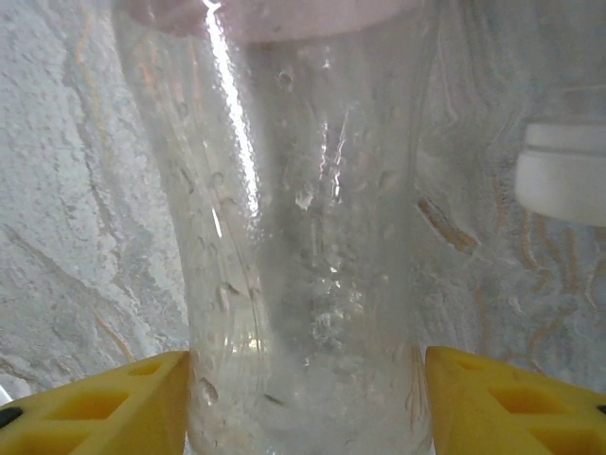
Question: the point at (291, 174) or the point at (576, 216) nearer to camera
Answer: point at (576, 216)

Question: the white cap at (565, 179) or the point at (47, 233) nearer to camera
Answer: white cap at (565, 179)

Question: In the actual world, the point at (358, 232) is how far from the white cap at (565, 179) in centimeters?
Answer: 5

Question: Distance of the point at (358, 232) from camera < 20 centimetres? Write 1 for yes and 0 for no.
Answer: 1

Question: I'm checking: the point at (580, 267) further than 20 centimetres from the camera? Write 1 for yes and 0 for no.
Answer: 0

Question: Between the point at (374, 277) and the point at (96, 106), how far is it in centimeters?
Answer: 10

